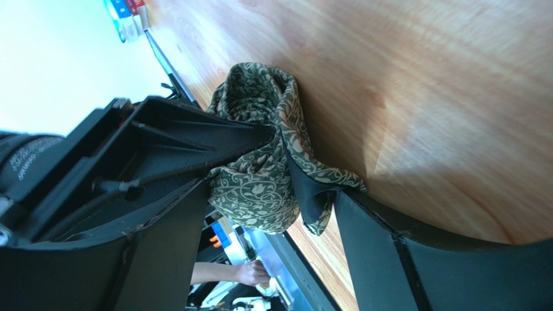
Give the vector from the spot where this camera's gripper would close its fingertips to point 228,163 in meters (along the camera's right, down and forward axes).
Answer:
(-0.023, -0.012, 0.001)

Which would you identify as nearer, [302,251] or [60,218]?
[60,218]

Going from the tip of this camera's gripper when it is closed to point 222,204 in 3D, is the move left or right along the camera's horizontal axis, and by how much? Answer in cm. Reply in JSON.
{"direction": "left", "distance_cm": 2.7}

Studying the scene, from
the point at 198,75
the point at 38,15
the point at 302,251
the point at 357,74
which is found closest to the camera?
the point at 357,74

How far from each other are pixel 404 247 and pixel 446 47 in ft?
0.16

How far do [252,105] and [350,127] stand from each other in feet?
0.23

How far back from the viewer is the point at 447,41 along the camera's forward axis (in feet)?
0.21

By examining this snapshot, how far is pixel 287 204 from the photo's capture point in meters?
0.15

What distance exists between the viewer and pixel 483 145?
2.68 inches

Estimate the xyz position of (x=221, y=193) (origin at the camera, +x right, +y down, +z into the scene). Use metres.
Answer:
(-0.027, 0.021, 0.146)

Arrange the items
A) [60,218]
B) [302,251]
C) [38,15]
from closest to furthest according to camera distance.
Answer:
[60,218] → [302,251] → [38,15]

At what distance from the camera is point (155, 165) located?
149 millimetres

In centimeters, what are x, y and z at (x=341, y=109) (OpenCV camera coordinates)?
(2.8, -1.8, 11.5)

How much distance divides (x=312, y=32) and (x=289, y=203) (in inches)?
3.38

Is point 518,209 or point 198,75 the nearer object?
point 518,209

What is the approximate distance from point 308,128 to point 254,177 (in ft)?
0.13

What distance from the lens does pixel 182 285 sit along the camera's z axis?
4.21 inches

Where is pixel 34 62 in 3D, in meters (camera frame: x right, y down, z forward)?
(-0.651, -0.248, 0.755)

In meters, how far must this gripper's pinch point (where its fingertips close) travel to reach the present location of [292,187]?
0.01

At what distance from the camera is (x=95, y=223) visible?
12.5 cm

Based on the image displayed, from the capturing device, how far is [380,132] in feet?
0.33

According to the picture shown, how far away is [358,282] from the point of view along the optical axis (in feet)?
0.36

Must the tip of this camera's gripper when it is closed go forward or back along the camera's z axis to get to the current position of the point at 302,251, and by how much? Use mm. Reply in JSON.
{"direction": "forward", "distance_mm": 160}

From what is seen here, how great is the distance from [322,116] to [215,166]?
61 millimetres

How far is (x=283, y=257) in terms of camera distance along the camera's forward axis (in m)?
0.42

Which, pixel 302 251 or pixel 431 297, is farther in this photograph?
pixel 302 251

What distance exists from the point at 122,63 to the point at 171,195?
871mm
